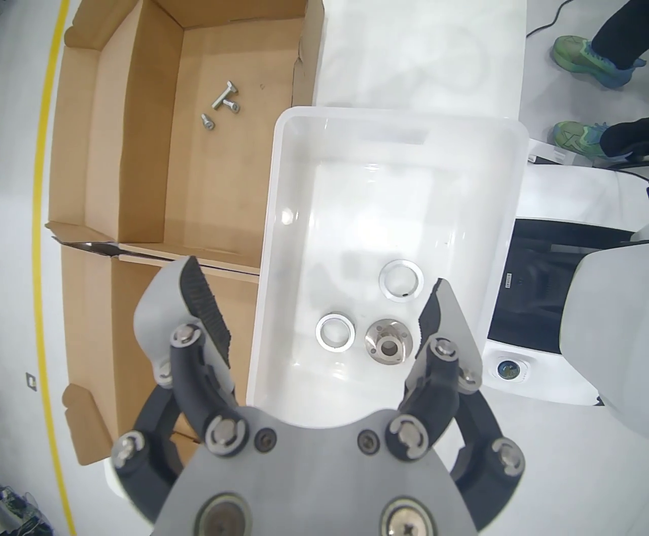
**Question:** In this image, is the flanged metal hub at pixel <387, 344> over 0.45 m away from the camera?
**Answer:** No

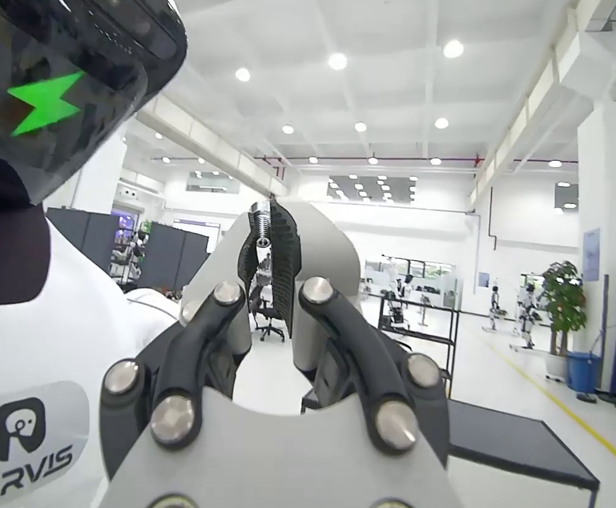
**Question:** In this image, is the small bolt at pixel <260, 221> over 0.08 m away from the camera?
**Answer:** Yes

